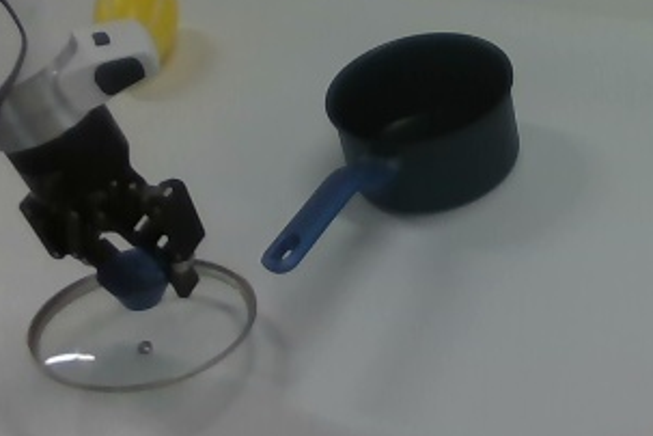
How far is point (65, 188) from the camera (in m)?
0.913
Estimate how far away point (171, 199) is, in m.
0.936
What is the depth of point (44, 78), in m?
0.869
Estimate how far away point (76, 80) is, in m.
0.883
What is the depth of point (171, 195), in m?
0.936
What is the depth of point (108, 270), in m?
1.012
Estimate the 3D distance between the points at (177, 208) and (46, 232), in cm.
12.5
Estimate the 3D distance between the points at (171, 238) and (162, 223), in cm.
1.5
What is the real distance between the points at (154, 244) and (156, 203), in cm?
4.9
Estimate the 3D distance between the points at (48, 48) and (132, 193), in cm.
12.8
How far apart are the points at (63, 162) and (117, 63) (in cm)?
7.9
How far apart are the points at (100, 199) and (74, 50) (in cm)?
11.9
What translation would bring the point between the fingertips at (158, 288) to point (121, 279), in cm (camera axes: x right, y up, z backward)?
-3.0, 0.6, -0.7
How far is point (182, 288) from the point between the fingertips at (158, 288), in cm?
3.9
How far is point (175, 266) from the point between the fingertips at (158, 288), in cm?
5.0
